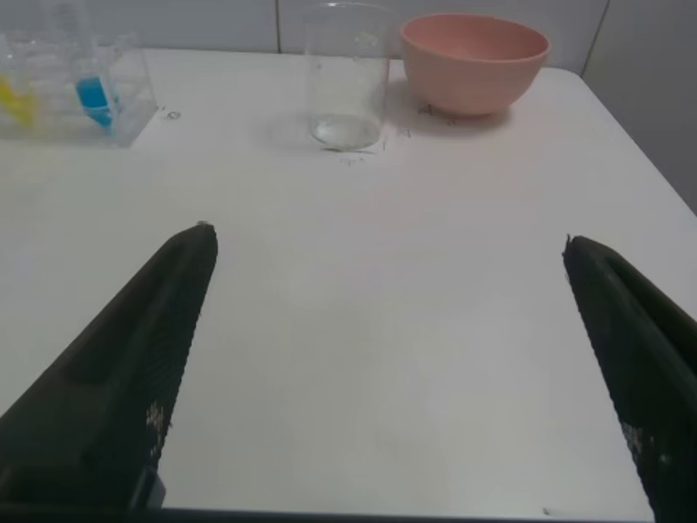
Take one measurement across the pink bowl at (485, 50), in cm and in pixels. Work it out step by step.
Real size ≈ 12.6 cm
Edges: (405, 64), (542, 64)
Size in the image = 542 - 405 = 137 px
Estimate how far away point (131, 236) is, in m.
0.34
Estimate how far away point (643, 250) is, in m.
0.35
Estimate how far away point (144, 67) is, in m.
0.45
